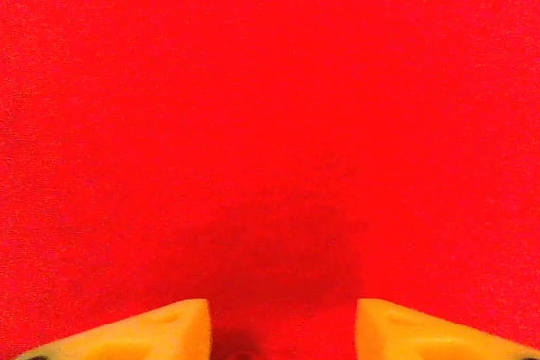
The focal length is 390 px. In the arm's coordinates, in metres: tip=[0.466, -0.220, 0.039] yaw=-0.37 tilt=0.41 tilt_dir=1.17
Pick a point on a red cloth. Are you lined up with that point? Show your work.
Red cloth: pixel (272, 134)
Where the gripper would land: (282, 301)
Gap right in the picture ≈ -0.002 m
Gap up in the picture ≈ 0.045 m
Picture right, in the arm's axes = (cos(yaw), sin(yaw)) = (cos(-0.37), sin(-0.37)) = (0.932, -0.362)
Picture up, in the arm's axes = (-sin(yaw), cos(yaw)) = (0.362, 0.932)
Move = gap right * picture right + gap up * picture up = -0.002 * (0.932, -0.362) + 0.045 * (0.362, 0.932) = (0.014, 0.043) m
Target = tip + move = (0.466, -0.220) + (0.014, 0.043) = (0.480, -0.177) m
Length of the move = sqrt(0.014^2 + 0.043^2) = 0.045 m
Lined up (within 0.02 m)? 0.045 >= 0.02, so no
